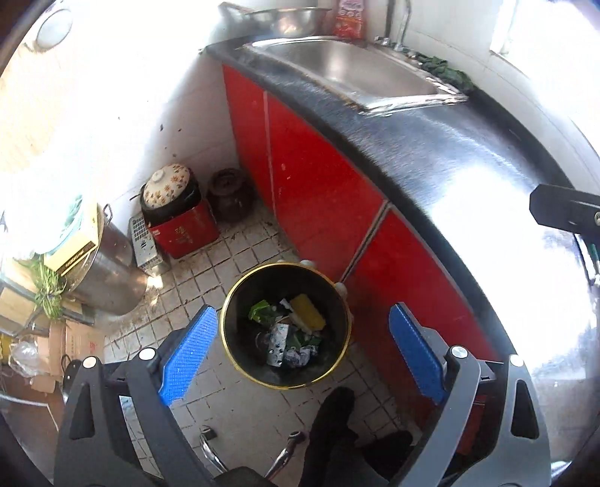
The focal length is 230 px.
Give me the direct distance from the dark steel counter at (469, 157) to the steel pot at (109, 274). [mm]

1103 mm

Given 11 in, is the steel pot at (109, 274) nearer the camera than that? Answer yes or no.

No

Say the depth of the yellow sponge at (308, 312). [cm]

56.5 cm

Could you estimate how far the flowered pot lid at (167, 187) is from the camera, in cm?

74.4 cm

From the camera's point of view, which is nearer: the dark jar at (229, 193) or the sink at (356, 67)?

The sink

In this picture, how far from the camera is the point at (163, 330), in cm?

81.9 cm

